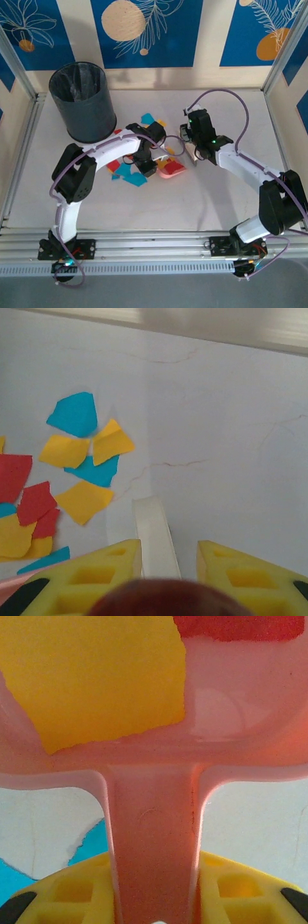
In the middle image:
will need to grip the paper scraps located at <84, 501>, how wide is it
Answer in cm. 4.2 cm
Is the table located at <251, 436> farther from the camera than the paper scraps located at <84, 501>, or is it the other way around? the table
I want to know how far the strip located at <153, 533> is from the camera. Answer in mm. 164 mm
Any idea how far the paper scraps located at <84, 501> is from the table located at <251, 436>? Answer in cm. 21.1 cm
